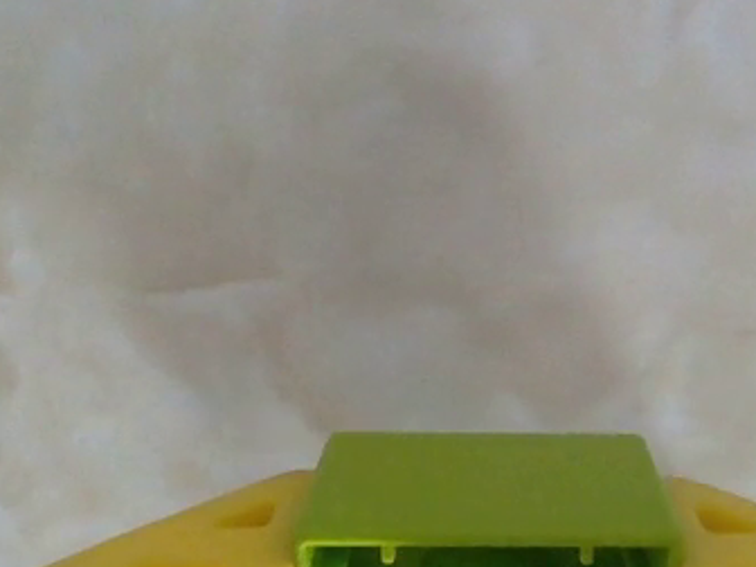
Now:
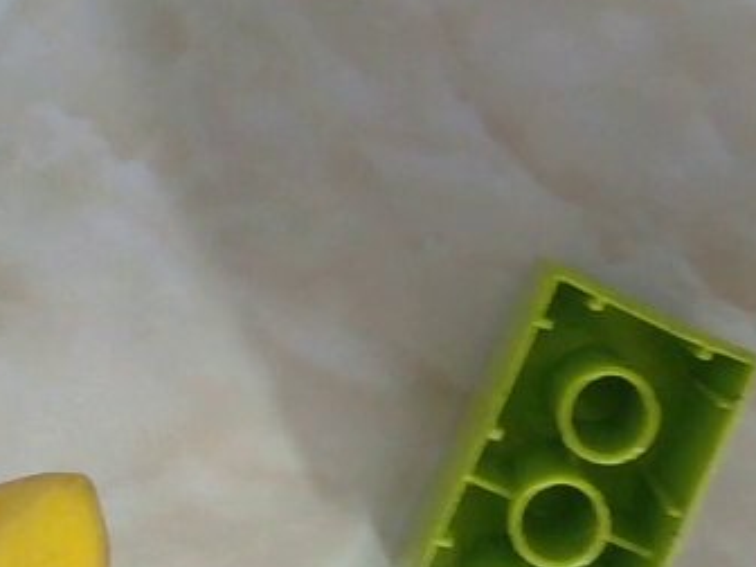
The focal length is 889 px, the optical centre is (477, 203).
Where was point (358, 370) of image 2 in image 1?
out of view
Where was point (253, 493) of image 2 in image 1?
out of view
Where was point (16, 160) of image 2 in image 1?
out of view
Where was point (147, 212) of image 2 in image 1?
[4, 533]
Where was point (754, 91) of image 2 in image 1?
[554, 362]
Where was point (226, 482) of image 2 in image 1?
out of view
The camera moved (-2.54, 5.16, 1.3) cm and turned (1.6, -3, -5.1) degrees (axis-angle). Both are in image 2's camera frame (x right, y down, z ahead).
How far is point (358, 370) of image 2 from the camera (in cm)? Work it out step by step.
Match in image 1: out of view, so can't triangulate
Depth: about 14.0 cm
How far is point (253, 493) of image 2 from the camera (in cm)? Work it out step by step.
Match in image 1: out of view, so can't triangulate
Depth: about 14.0 cm
